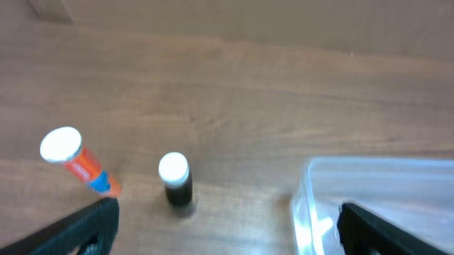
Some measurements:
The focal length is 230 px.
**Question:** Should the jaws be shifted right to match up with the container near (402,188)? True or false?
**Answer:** True

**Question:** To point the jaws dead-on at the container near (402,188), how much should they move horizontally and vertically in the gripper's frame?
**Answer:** You'd move 24.9 centimeters right and 14.8 centimeters down.

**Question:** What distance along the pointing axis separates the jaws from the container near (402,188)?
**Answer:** Around 18.5 centimeters forward.

